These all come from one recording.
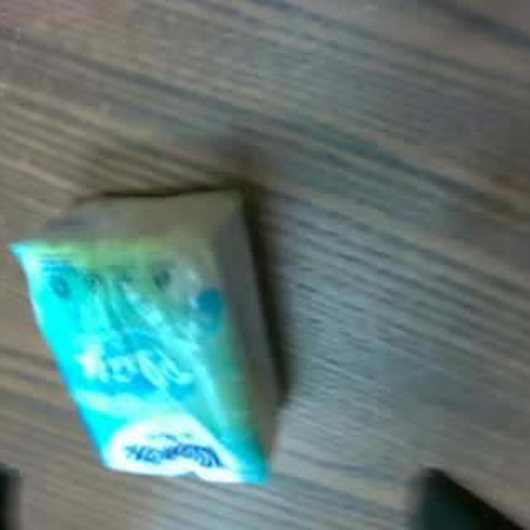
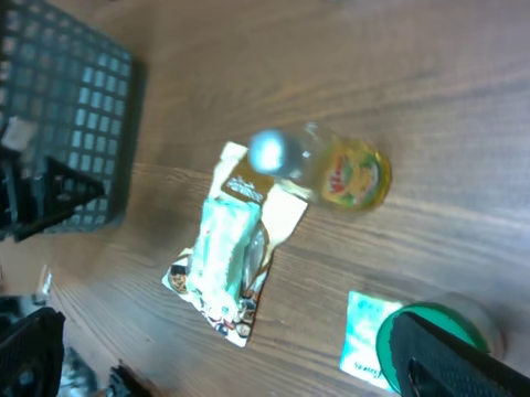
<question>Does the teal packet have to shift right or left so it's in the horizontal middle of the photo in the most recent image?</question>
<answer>left</answer>
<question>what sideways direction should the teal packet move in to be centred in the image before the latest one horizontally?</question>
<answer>right</answer>
